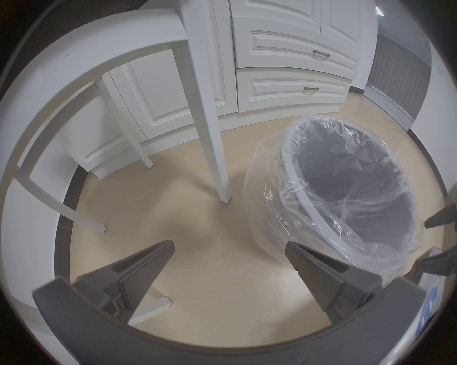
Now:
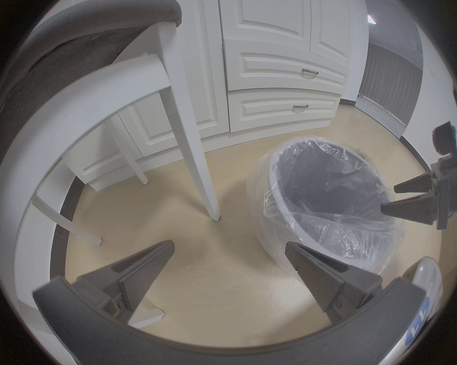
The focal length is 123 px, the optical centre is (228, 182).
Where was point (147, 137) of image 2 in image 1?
[152, 118]
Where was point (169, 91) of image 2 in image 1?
[185, 46]
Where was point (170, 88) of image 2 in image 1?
[186, 42]
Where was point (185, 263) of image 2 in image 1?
[193, 248]
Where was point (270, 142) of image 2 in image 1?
[280, 125]
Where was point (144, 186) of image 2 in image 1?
[149, 169]
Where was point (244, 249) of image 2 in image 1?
[256, 232]
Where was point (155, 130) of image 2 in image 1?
[159, 110]
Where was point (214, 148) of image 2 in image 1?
[221, 129]
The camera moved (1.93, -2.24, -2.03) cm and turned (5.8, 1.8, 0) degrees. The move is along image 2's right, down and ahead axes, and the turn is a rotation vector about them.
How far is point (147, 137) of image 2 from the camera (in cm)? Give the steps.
Match in image 1: (152, 118)
Lens distortion: too large to triangulate
Estimated depth: about 41.4 cm
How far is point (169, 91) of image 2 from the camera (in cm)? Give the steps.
Match in image 1: (185, 46)
Lens distortion: too large to triangulate
Estimated depth: about 10.2 cm
